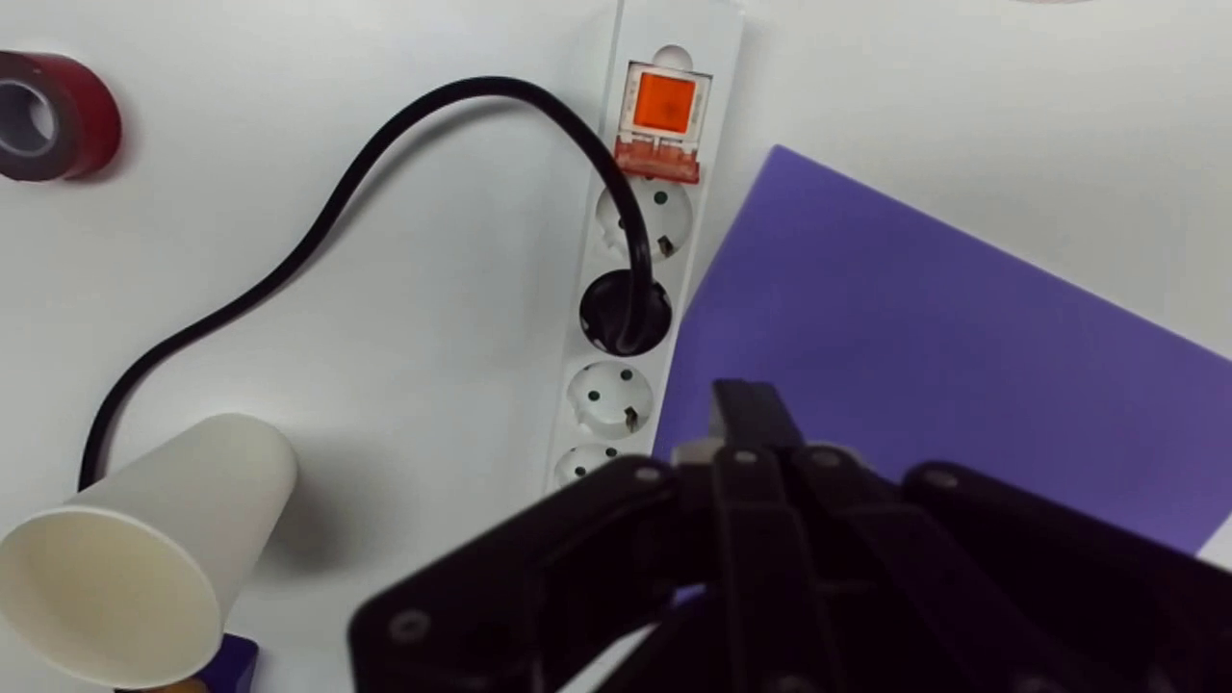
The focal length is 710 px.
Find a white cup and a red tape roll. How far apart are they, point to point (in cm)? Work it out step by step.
White cup: at (126, 564), depth ≈ 27.9 cm
Red tape roll: at (65, 147), depth ≈ 28.7 cm
Difference across the image ≈ 17.0 cm
Depth difference = 28.7 - 27.9 = 0.8 cm
Total distance = sqrt(difference across the image^2 + depth difference^2) = sqrt(17.0^2 + 0.8^2) = 17.0 cm
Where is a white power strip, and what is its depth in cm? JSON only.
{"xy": [674, 35], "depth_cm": 27.1}
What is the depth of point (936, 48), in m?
0.31
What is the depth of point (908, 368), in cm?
35.7
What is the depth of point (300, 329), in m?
0.35
